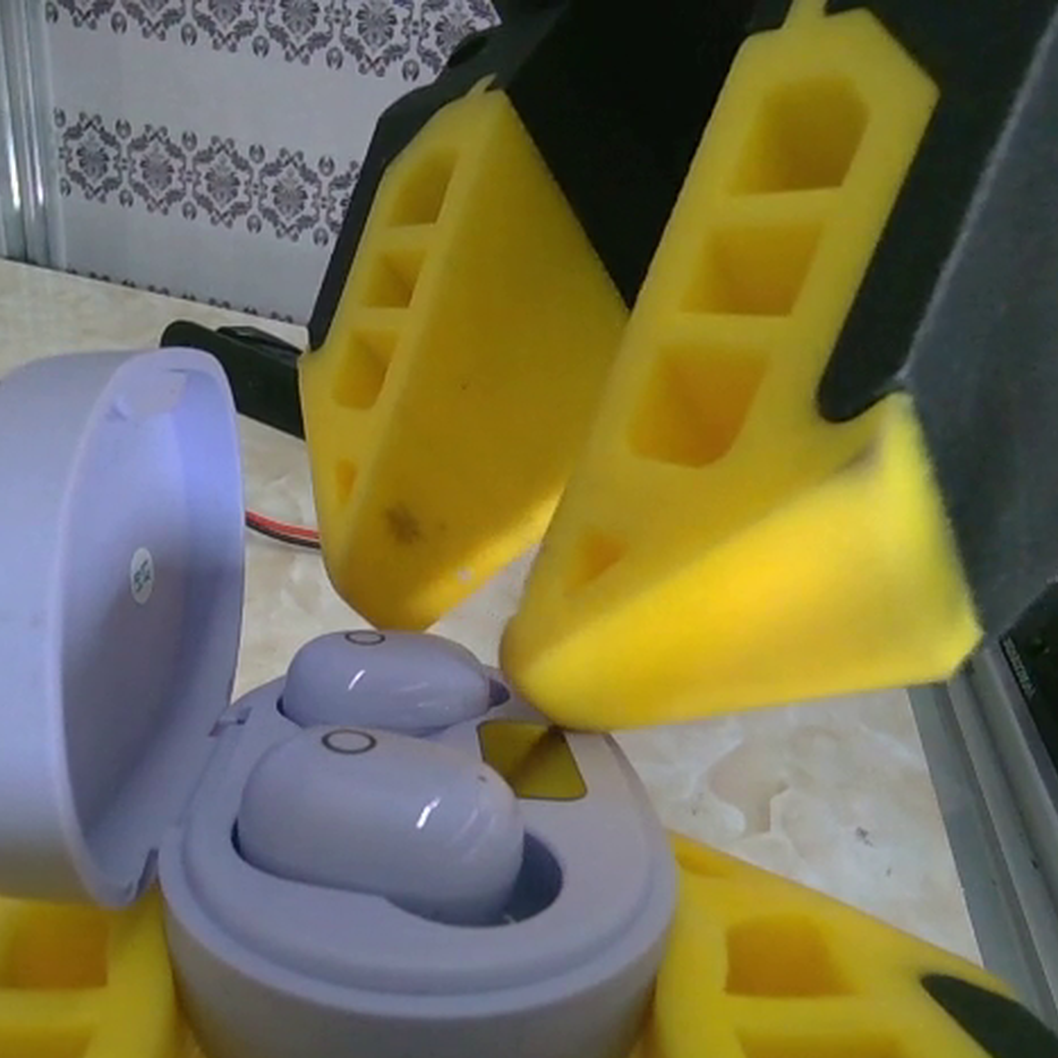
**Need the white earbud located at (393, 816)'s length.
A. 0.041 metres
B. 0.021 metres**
B.

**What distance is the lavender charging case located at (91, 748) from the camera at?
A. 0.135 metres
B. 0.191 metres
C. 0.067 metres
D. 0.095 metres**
C.

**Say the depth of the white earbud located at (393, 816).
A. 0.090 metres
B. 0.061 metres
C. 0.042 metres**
B.

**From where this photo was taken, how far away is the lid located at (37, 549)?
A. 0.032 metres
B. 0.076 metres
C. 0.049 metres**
C.

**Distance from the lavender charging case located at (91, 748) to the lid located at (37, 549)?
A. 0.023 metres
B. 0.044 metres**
A.

